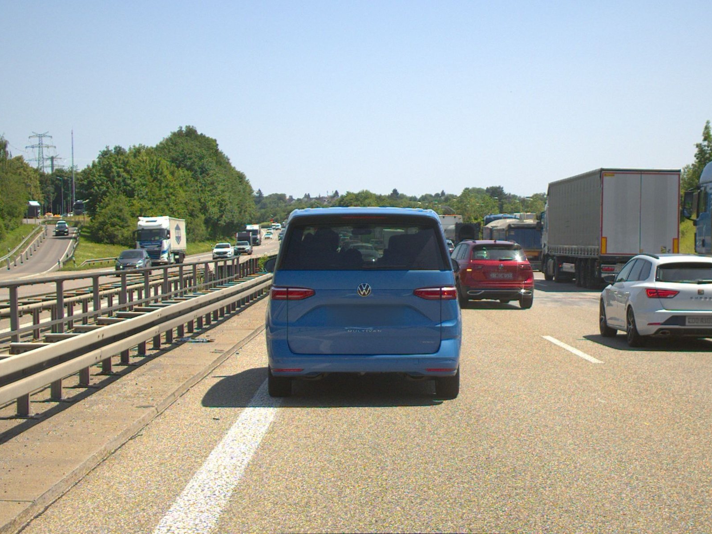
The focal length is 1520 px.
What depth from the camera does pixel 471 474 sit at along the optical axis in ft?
34.1

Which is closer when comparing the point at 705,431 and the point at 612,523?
the point at 612,523

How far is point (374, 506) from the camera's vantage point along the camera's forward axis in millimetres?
9099

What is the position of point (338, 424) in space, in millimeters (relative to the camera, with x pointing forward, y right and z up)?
(13095, -149, -1346)

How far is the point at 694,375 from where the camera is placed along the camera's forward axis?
60.0ft

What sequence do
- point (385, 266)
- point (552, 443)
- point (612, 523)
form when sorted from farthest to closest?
point (385, 266) > point (552, 443) > point (612, 523)

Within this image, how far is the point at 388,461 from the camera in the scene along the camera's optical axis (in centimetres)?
1092

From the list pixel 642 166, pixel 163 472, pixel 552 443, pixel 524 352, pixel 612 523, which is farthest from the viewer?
pixel 642 166

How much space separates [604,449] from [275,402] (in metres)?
4.15

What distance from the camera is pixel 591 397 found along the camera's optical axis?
1531 centimetres

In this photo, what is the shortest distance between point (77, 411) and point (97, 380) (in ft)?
6.25

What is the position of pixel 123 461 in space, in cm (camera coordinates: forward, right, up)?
(1083, -165, -137)

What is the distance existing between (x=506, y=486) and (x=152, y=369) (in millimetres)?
8491

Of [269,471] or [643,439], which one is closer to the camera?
[269,471]

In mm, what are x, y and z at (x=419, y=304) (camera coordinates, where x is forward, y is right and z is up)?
(13991, 588, -340)

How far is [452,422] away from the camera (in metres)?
13.3

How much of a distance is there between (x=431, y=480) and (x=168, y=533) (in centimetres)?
237

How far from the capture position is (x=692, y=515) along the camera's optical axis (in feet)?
28.7

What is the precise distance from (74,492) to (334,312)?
5013 mm

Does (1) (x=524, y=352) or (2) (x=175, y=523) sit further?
(1) (x=524, y=352)

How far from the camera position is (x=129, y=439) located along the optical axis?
1152cm

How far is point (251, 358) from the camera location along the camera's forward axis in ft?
67.0

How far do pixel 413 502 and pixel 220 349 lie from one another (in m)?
12.2
